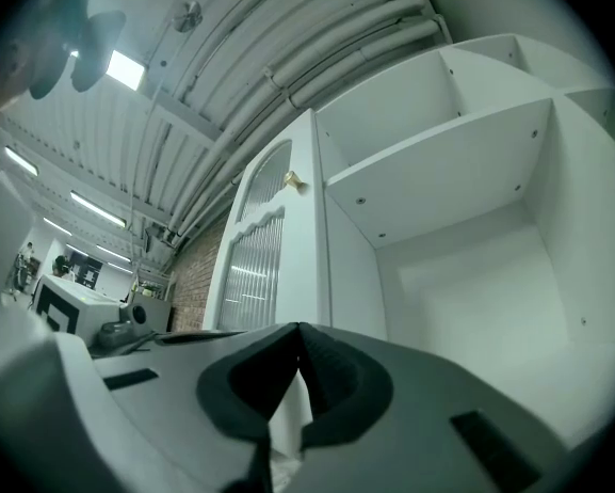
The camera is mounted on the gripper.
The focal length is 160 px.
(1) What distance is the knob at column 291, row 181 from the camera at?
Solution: Depth: 21.7 centimetres.
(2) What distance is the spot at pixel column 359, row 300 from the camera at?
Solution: Depth: 21.3 centimetres.
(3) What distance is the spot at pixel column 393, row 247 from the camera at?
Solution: Depth: 35.5 centimetres.
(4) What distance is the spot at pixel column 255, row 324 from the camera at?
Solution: Depth: 20.2 centimetres.
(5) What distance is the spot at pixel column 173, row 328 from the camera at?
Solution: Depth: 144.0 centimetres.
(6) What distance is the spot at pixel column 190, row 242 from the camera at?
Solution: Depth: 229.4 centimetres.
